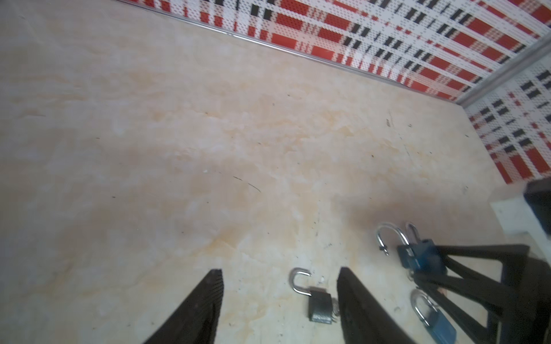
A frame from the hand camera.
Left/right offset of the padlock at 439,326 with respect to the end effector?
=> 237 mm right
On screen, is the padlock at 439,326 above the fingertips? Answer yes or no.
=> No
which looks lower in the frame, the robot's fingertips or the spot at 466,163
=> The robot's fingertips
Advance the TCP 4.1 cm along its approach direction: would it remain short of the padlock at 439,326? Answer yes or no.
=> Yes
